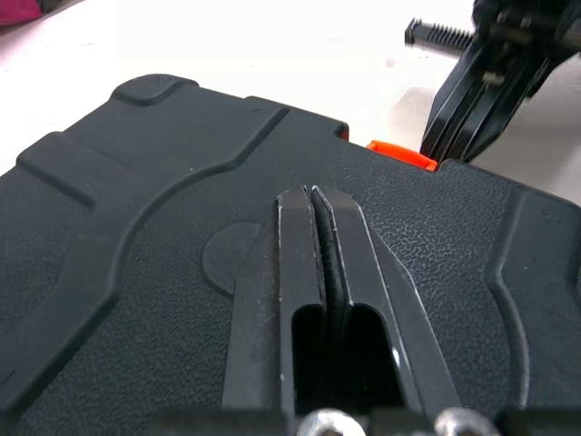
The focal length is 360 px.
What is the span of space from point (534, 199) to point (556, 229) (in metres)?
0.013

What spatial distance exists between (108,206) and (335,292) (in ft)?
0.327

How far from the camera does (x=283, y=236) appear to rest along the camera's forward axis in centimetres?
6.9

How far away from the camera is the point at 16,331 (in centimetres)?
9.9

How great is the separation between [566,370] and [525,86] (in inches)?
5.84

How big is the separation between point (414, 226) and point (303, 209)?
50 mm

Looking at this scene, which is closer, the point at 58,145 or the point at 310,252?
the point at 310,252

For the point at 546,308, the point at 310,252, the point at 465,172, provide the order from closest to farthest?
the point at 310,252
the point at 546,308
the point at 465,172

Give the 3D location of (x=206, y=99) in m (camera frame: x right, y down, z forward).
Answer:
(-0.041, -0.057, 0.174)

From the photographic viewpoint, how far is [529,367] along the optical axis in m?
0.082

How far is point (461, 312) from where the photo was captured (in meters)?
0.092

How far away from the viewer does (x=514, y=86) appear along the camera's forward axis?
178 mm

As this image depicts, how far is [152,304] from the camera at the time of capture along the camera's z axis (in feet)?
0.320

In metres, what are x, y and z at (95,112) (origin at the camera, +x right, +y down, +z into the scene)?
(-0.098, -0.052, 0.179)

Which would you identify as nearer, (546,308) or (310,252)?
(310,252)

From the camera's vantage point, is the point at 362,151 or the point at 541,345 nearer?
the point at 541,345

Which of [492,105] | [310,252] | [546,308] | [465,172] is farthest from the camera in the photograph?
[492,105]

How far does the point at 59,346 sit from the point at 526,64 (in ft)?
0.739

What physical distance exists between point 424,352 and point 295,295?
0.021m

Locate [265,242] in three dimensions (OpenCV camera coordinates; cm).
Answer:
(-0.5, 0.5, 7.0)

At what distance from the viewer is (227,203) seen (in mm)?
122

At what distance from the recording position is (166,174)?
135 millimetres

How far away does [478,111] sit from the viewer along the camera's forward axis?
17.8 cm
